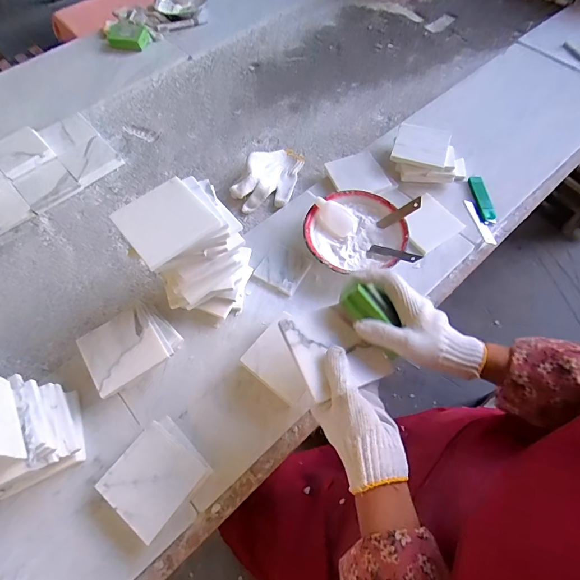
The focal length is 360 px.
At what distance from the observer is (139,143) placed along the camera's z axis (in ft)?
2.703

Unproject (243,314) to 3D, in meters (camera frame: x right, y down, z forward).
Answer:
(-0.078, 0.041, 0.590)

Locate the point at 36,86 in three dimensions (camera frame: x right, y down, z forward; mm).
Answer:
(-630, -506, 884)

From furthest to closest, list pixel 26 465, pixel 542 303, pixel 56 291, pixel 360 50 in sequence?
pixel 542 303, pixel 360 50, pixel 56 291, pixel 26 465

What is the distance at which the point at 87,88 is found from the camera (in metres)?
0.923

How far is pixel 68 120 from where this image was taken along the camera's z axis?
83.6cm

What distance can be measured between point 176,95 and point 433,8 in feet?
2.737

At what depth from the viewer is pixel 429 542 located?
0.303 metres

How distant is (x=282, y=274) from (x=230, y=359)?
16.6cm

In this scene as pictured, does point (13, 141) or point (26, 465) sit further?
point (13, 141)

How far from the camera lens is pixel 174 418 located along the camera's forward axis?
1.681 feet

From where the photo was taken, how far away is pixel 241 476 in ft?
1.621

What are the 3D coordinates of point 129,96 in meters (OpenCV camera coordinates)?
(-0.414, -0.498, 0.915)

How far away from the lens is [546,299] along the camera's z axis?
5.152 feet

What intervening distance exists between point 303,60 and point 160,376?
90.3cm

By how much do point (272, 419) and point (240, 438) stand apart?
51 millimetres

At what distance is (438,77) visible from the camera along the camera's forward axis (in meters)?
0.897

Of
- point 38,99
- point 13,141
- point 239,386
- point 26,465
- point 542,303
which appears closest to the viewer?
point 26,465

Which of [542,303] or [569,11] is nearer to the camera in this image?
[569,11]

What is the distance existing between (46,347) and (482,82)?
1097mm

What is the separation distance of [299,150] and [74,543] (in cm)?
77.8

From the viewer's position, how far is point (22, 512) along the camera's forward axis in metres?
0.463

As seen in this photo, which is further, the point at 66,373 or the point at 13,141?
the point at 13,141
